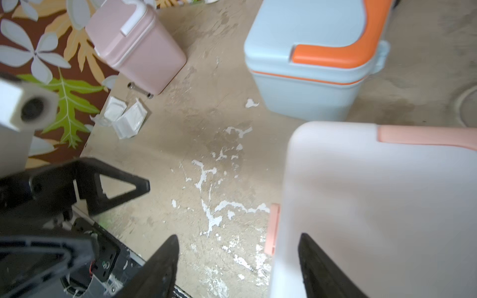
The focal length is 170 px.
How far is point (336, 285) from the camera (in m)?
0.062
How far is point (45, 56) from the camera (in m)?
0.506
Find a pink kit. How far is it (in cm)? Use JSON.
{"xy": [135, 44], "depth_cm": 38.7}
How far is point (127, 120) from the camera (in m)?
0.523
